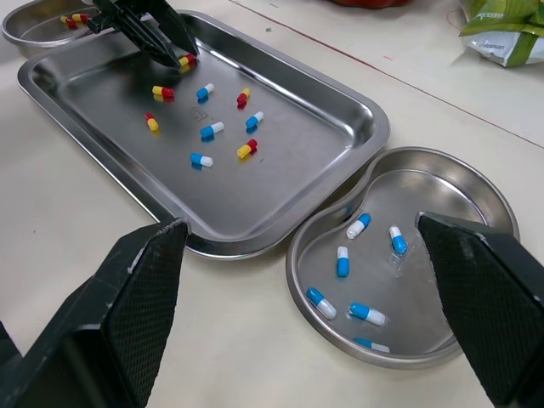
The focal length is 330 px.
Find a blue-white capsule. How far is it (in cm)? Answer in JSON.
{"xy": [399, 244], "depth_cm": 22.3}
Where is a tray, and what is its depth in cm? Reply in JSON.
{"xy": [320, 132], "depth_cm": 30.1}
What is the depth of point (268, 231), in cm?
20.6
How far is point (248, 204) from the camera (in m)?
0.247
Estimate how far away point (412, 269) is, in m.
0.218
